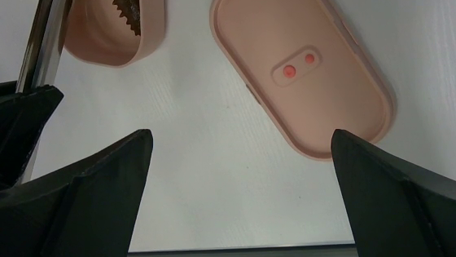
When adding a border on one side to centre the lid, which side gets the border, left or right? right
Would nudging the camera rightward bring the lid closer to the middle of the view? yes
